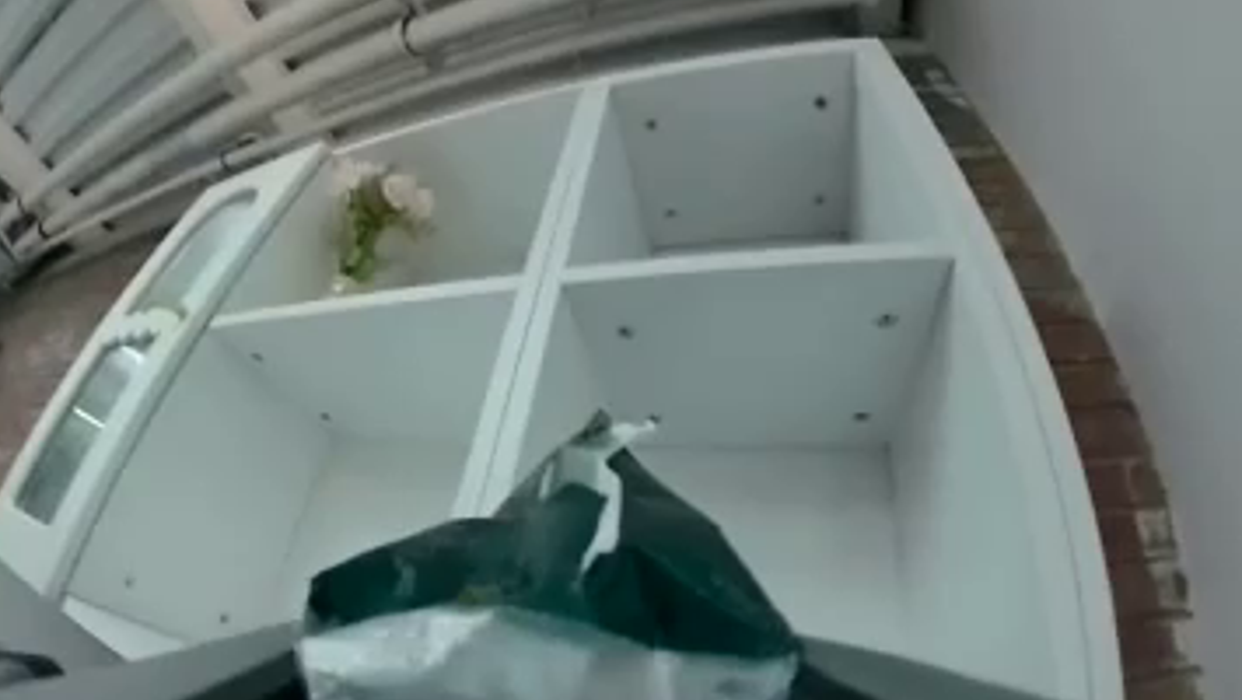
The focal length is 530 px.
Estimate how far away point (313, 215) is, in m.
0.706
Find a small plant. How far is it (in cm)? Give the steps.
Position in the image: (383, 197)
Edges: (342, 225), (433, 222)
Span in pixels = √((433 − 342)² + (225 − 222)²) = 91 px
Real span ≈ 12.4 cm
Depth = focal length × real span ÷ span in pixels = 530 × 12.4 ÷ 91 = 72.2 cm
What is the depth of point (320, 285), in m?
0.706
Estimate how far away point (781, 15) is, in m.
1.063
